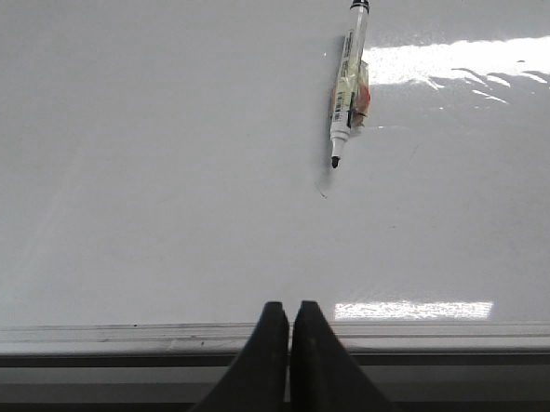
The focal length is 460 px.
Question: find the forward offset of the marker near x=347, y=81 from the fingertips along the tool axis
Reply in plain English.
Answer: In the pointing direction, the distance still to close between the jaws and the marker near x=347, y=81 is 25.2 centimeters.

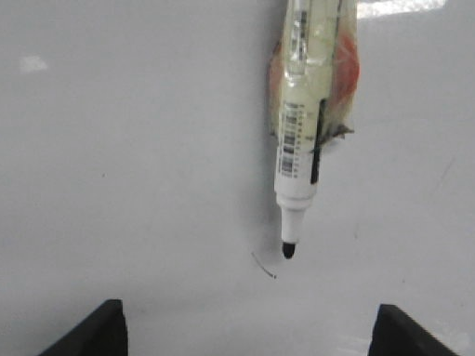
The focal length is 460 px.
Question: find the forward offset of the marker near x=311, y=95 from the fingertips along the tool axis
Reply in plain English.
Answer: In the pointing direction, the distance still to close between the jaws and the marker near x=311, y=95 is 4.2 centimeters.

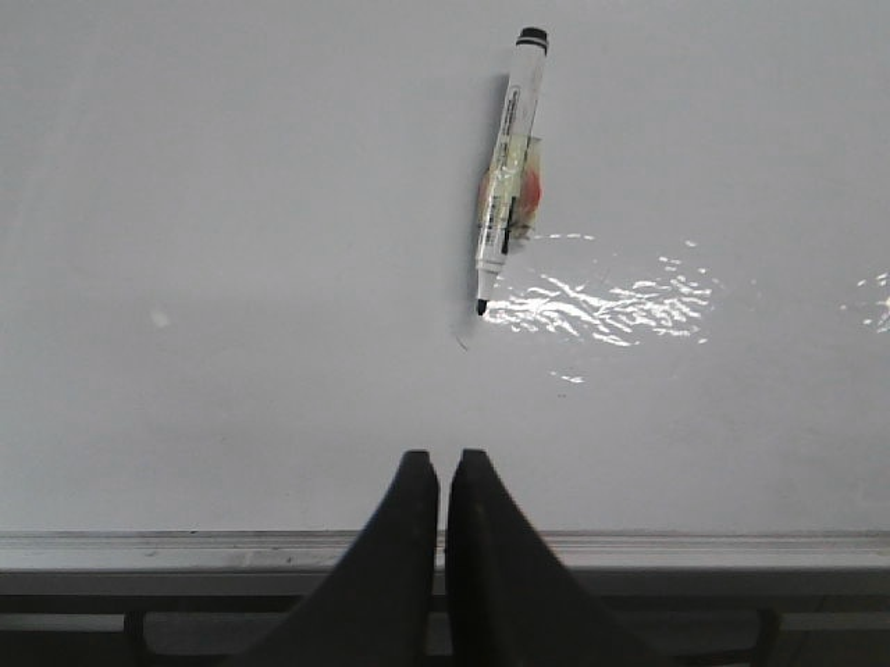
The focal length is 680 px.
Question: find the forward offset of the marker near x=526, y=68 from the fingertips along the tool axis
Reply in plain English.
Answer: In the pointing direction, the distance still to close between the jaws and the marker near x=526, y=68 is 24.1 centimeters.

